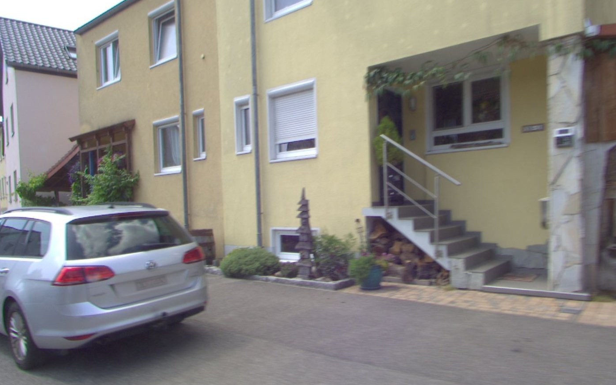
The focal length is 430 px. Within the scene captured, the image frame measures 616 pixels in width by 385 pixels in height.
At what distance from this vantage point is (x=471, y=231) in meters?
7.71

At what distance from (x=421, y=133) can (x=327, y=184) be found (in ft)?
6.88

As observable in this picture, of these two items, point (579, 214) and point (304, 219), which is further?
point (304, 219)

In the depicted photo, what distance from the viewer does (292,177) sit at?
28.0 ft

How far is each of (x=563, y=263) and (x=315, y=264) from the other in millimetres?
3737

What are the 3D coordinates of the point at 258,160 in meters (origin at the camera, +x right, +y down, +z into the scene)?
(-1.01, -0.63, 8.97)

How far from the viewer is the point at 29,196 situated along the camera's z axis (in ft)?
55.7

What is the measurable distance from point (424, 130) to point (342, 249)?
2.78 m

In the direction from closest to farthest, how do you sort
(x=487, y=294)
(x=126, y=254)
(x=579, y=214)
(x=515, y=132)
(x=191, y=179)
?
(x=126, y=254), (x=579, y=214), (x=487, y=294), (x=515, y=132), (x=191, y=179)

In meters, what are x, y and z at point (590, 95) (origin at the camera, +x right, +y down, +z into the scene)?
(3.67, -1.21, 5.67)

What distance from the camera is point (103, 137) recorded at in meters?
13.2

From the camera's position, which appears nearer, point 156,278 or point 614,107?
point 156,278

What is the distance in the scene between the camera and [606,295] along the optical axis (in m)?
5.53

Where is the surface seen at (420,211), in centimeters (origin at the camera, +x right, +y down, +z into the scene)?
(201, 33, 771)

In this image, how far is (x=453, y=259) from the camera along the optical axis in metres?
6.48

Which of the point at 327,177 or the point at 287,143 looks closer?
the point at 327,177

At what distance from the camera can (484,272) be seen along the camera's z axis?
6.35 m

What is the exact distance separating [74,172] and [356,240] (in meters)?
11.0

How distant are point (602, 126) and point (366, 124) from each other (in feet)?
11.0

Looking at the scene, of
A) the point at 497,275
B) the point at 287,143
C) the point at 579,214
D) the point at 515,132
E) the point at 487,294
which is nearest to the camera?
the point at 579,214

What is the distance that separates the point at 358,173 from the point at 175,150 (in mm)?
5976

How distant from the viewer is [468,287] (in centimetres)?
629

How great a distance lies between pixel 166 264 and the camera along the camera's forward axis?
13.8 ft
